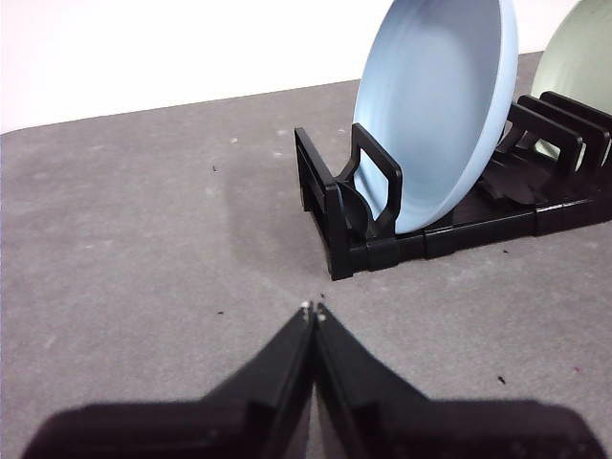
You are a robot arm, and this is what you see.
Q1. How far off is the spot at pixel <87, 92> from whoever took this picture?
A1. 0.682 meters

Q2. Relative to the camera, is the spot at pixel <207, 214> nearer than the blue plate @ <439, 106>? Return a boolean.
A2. false

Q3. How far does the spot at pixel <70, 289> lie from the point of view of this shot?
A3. 0.339 meters

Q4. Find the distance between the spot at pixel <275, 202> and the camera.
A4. 0.429 meters

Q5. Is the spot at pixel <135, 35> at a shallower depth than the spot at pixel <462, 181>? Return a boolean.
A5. false

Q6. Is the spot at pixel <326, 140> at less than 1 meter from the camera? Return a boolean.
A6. true

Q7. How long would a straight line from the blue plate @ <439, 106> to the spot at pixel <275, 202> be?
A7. 0.178 meters

